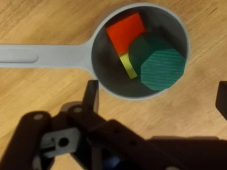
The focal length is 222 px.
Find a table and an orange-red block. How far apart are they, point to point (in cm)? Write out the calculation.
Table: at (38, 5), depth ≈ 21.0 cm
Orange-red block: at (125, 32), depth ≈ 19.6 cm
Gap in the image plane ≈ 8.6 cm
Depth gap = 21.0 - 19.6 = 1.4 cm
Total distance = sqrt(gap in the image plane^2 + depth gap^2) = sqrt(8.6^2 + 1.4^2) = 8.7 cm
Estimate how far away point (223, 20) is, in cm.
24.7
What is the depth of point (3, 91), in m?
0.236
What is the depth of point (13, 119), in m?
0.251
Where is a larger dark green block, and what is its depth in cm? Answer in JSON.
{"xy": [162, 69], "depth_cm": 17.2}
